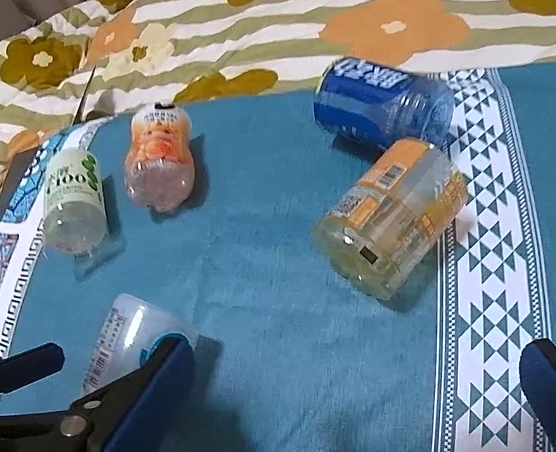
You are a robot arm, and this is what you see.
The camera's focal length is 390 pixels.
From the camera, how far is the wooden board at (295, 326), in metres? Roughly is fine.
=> no wooden board in view
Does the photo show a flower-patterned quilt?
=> yes
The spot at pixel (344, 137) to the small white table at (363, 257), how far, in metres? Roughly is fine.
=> not found
